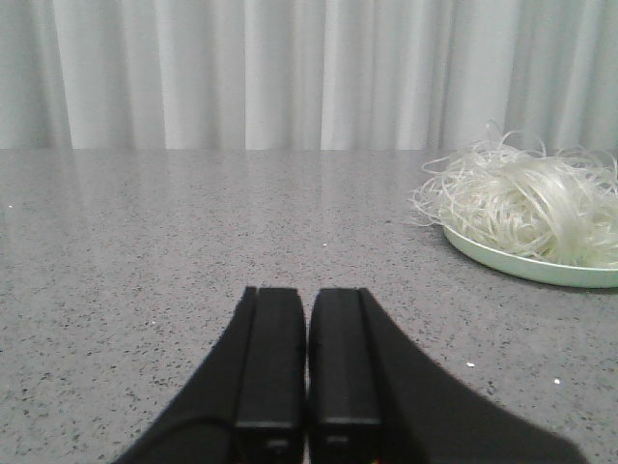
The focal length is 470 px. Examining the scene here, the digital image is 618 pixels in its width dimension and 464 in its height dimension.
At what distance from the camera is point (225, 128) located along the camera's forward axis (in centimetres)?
79.6

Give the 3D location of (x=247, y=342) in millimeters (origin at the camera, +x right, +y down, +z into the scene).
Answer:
(-12, 25, 91)

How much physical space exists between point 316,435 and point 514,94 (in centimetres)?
81.8

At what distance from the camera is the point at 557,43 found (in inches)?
30.02

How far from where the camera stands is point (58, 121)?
79.0 centimetres

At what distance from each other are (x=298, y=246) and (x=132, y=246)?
144 millimetres

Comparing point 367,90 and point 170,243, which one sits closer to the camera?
point 170,243

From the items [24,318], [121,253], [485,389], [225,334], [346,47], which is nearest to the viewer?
[225,334]

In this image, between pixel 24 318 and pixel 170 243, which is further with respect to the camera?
pixel 170 243

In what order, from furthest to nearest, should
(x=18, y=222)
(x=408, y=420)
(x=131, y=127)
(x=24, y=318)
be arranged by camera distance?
(x=131, y=127) → (x=18, y=222) → (x=24, y=318) → (x=408, y=420)

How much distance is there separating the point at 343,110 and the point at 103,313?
0.555 meters

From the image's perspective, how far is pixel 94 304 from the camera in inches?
12.65

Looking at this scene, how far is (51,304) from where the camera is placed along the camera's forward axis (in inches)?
12.70

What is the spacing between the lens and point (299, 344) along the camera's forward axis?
9.2cm

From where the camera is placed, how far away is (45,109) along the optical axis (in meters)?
0.785

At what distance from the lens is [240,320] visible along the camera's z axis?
0.324 ft

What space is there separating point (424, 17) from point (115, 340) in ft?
2.113

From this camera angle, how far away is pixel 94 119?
77.5 centimetres

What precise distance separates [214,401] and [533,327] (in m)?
0.278

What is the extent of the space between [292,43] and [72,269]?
519 millimetres

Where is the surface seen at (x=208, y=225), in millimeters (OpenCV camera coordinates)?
(-99, 15, 462)

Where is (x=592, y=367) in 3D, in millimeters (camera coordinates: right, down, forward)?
(155, 86, 263)

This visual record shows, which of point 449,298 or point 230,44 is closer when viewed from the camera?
point 449,298
